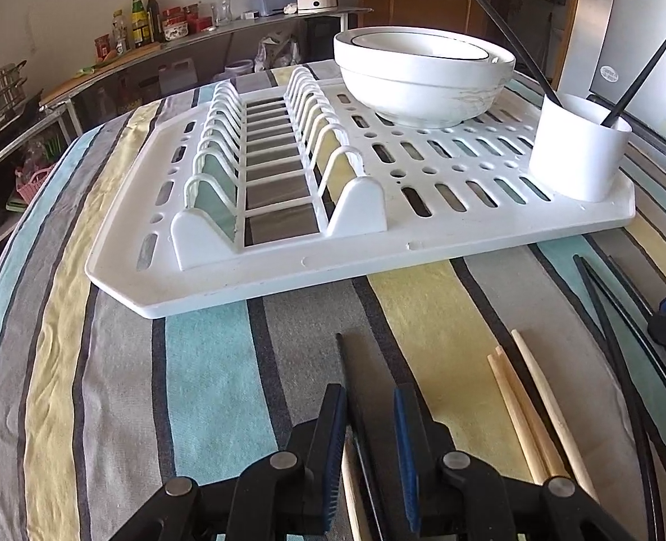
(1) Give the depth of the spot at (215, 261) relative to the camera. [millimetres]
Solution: 164 millimetres
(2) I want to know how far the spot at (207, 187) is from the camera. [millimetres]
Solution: 182 millimetres
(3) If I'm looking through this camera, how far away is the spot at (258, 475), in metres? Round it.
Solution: 0.07 metres
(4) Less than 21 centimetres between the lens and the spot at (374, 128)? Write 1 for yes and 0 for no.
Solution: 0
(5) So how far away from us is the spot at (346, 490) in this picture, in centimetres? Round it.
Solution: 10 centimetres
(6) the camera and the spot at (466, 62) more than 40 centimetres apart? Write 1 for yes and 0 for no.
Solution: 0
